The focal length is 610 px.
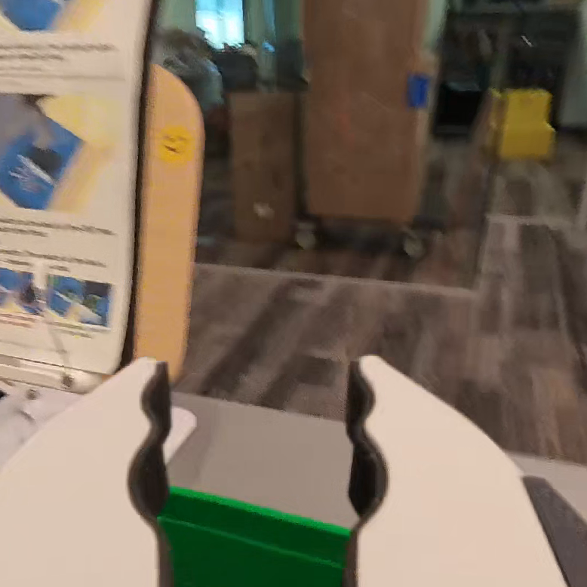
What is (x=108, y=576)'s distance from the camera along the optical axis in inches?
2.80

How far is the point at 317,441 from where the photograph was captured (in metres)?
0.60

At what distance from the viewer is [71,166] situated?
45.0 cm

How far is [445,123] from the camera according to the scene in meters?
5.21

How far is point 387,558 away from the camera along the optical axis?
7.5 cm

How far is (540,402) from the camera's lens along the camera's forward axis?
78.88 inches

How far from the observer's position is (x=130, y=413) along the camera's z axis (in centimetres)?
10.5

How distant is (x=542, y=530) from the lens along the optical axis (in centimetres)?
8.1

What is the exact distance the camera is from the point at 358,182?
10.448 ft

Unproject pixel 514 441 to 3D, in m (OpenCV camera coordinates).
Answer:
(0.661, 0.457, 1.798)
